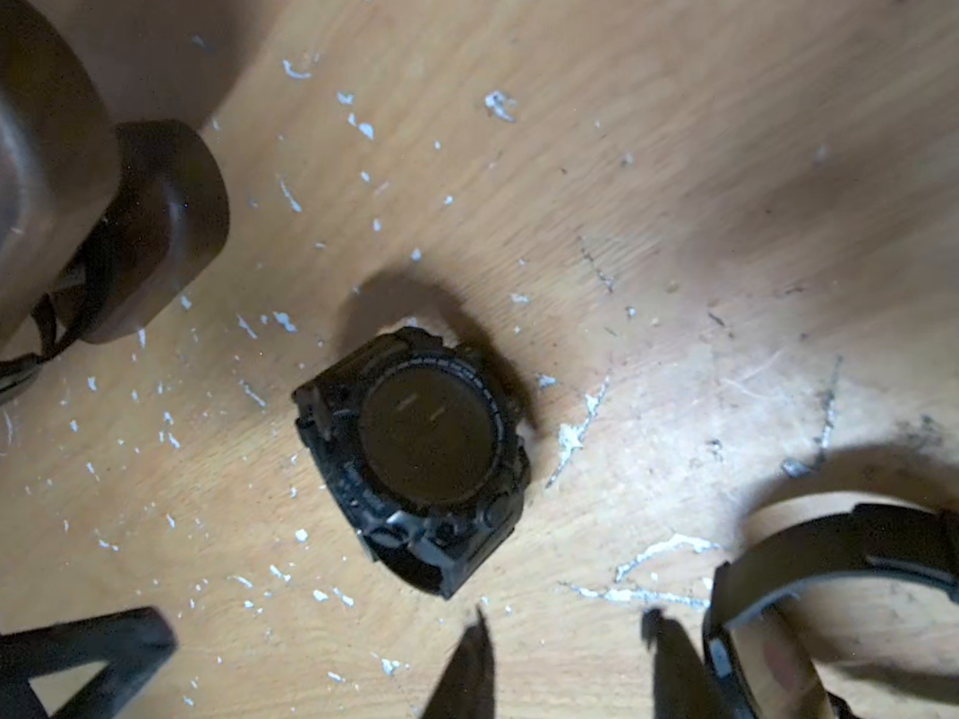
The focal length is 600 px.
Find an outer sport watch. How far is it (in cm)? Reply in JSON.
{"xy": [406, 423], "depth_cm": 15.3}
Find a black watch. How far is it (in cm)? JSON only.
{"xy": [746, 640], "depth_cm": 13.4}
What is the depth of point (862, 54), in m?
0.111
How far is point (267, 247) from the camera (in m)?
0.211
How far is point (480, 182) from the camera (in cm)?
16.0
